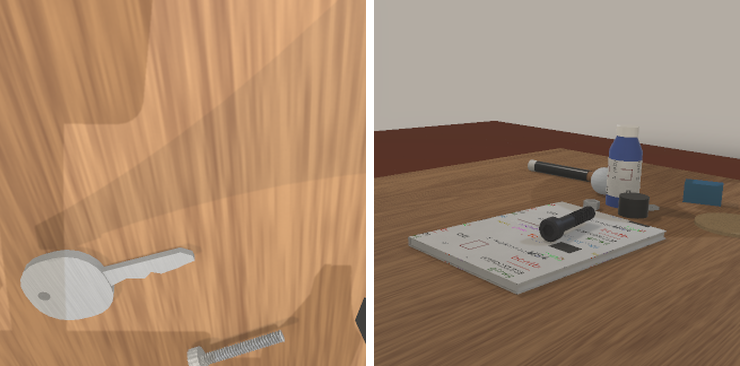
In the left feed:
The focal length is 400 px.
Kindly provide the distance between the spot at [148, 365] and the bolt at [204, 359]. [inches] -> 1.0 in.
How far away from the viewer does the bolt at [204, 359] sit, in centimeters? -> 14.2 cm.
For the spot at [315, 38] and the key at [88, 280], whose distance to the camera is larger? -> The key at [88, 280].
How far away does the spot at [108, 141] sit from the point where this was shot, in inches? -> 3.9 in.
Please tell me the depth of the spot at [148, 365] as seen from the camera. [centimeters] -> 15.3 cm.
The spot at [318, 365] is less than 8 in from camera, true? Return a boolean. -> True
